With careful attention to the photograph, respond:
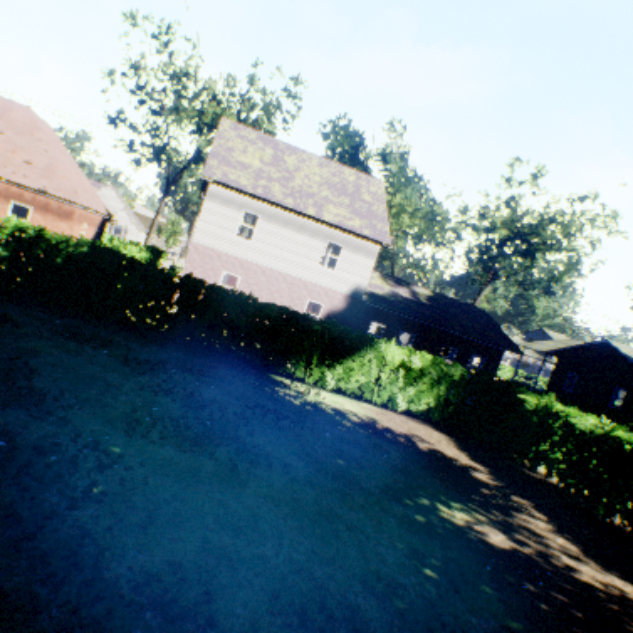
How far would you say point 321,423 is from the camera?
43.5 ft

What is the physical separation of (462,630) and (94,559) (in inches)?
159

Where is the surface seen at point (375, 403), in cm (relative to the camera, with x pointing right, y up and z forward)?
(204, -312, 1893)

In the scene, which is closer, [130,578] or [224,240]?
[130,578]

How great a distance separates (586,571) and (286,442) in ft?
18.9

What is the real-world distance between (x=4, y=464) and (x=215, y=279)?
78.5 ft

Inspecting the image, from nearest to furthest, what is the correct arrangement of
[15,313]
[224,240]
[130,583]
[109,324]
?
1. [130,583]
2. [15,313]
3. [109,324]
4. [224,240]

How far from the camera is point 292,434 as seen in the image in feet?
37.6

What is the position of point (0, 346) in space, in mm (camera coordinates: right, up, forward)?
(-6351, -619, 10568)

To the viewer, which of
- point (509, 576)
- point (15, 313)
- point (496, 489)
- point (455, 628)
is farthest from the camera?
point (15, 313)

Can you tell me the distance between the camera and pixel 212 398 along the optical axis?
12.1m

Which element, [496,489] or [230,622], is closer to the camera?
[230,622]

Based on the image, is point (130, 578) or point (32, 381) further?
point (32, 381)

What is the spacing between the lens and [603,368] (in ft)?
137

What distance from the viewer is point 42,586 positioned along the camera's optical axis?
169 inches

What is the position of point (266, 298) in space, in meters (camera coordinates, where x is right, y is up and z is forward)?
(-2.89, 0.99, 30.26)

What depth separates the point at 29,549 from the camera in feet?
15.4

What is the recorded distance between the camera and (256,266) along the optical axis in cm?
2993

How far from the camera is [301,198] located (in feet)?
101

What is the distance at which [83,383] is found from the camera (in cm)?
1001

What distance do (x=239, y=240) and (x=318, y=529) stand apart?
23839 mm

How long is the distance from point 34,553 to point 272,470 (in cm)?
455

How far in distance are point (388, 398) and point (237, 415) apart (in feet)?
27.0
